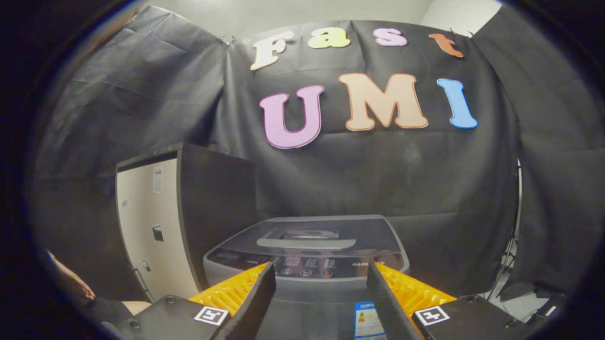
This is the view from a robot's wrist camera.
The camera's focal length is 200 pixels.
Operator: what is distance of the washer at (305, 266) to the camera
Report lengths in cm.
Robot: I'd say 27.5 cm.
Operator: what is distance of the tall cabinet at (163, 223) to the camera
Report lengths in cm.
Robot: I'd say 33.0 cm.
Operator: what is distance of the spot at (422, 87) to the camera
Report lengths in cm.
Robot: I'd say 64.5 cm.
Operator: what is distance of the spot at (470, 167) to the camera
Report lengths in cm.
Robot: I'd say 55.9 cm.
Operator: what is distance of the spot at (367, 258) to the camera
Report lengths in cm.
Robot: I'd say 27.5 cm.
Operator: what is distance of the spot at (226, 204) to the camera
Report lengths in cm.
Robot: I'd say 45.2 cm.
